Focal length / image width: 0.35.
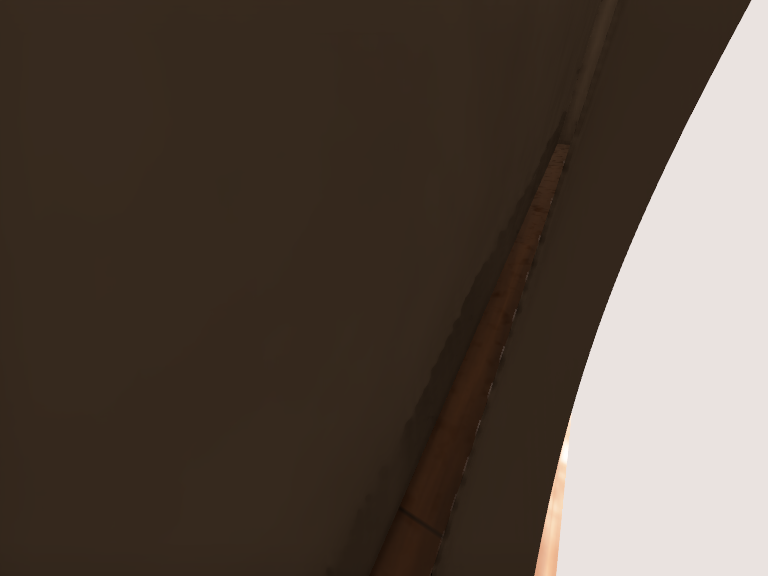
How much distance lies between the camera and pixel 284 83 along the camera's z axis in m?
0.11

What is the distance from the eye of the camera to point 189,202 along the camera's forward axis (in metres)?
0.09

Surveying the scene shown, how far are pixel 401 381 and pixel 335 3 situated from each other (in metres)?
0.33

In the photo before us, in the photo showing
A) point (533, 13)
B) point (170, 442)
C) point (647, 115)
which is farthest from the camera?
point (533, 13)

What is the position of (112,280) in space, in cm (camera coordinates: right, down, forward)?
(-7.3, -0.2, 7.8)

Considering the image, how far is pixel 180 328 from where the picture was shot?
9.8 centimetres

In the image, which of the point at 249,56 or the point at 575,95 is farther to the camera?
the point at 575,95

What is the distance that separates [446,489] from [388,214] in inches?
26.84

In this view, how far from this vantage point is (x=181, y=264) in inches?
3.65

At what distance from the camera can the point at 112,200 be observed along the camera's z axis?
74 mm

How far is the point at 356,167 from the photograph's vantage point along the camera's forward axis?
0.515ft

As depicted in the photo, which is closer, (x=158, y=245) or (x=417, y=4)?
(x=158, y=245)

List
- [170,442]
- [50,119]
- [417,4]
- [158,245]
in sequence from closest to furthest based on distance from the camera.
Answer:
1. [50,119]
2. [158,245]
3. [170,442]
4. [417,4]

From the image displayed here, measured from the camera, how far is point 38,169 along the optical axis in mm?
62

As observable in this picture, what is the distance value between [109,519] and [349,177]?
163 mm

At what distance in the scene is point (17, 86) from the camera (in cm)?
5.7

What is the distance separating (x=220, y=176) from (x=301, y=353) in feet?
0.32

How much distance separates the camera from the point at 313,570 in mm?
278

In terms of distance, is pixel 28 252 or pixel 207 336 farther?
pixel 207 336

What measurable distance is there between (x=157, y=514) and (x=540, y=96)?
0.95 metres

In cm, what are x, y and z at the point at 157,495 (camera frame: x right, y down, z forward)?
(-8.4, 7.7, 10.9)

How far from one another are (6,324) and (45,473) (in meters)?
0.04

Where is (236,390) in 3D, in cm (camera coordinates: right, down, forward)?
(-6.5, 4.5, 12.8)
